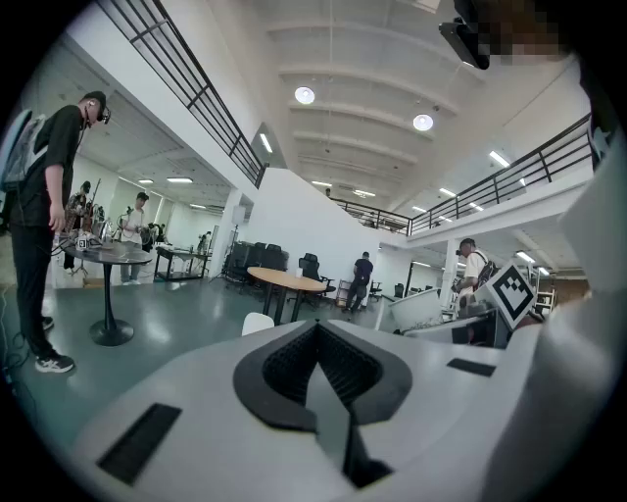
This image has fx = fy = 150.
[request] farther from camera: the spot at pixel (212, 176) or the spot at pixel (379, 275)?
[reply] the spot at pixel (379, 275)
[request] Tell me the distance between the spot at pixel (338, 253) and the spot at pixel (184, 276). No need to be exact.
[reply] around 3.4 meters
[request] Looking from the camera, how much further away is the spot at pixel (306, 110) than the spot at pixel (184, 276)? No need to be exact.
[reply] around 1.4 meters
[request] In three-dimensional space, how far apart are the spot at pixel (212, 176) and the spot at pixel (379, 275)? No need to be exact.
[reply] around 6.0 meters
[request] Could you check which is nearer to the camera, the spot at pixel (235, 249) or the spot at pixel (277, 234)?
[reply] the spot at pixel (235, 249)
